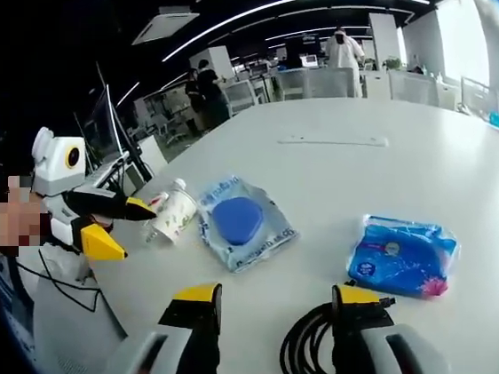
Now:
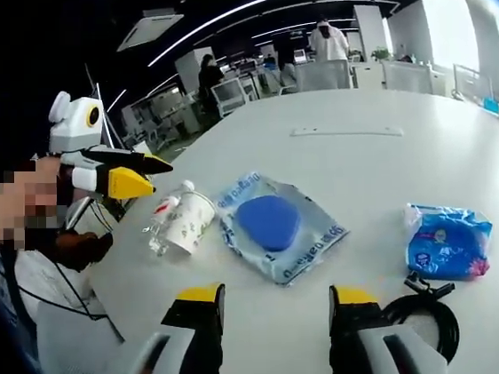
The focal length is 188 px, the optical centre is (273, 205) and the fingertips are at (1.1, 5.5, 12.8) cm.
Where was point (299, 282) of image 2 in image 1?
[246, 272]
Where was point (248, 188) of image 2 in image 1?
[227, 189]
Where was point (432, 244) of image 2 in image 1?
[381, 256]
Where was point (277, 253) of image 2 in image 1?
[237, 247]
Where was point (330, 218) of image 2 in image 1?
[286, 221]
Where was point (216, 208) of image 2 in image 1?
[197, 205]
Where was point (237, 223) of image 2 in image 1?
[212, 219]
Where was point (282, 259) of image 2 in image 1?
[239, 252]
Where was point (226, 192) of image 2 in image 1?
[208, 191]
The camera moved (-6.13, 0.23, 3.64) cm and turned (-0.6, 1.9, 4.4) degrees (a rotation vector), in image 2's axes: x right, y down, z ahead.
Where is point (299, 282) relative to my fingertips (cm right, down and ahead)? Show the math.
Match in image 1: (246, 272)
Lens distortion: small
Corrected for the turn = (246, 272) rotated by (0.6, -1.9, -4.4) degrees = (245, 272)
Shift in x = 245 - 299 = -54 px
Pixels from centre = 245 - 273 = -28 px
Depth = (focal length · move right - pixels from centre · move ahead) / shift = (188 · (-6.13) - (-28) · 3.64) / (-54) = (-1152.44 - (-101.92)) / (-54) = -1050.52 / (-54) = 19.5 cm
Right of the camera ≈ 2.9 cm
Down from the camera ≈ 8.5 cm
Offset = (right, down, depth) - fingertips = (2.9, 8.5, 19.5) - (1.1, 5.5, 12.8) = (1.8, 3.0, 6.7) cm
Between the fingers? no
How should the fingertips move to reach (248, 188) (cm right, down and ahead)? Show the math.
Match in image 1: (227, 189)
Lens distortion: small
Corrected for the turn = (227, 189) rotated by (0.6, -1.9, -4.4) degrees = (219, 191)
Shift in x = 219 - 248 = -29 px
Pixels from centre = 219 - 273 = -54 px
Depth = (focal length · move right - pixels from centre · move ahead) / shift = (188 · (-6.13) - (-54) · 3.64) / (-29) = (-1152.44 - (-196.56)) / (-29) = -955.88 / (-29) = 33.0 cm
Right of the camera = (x - centre x) · depth / focal length = (248 - 273) · 33.0 / 188 = -4.4 cm
Down from the camera = (y - centre y) · depth / focal length = (188 - 205) · 33.0 / 188 = -3.0 cm
Offset = (right, down, depth) - fingertips = (-4.4, -3.0, 33.0) - (1.1, 5.5, 12.8) = (-5.5, -8.5, 20.2) cm
Between the fingers? no
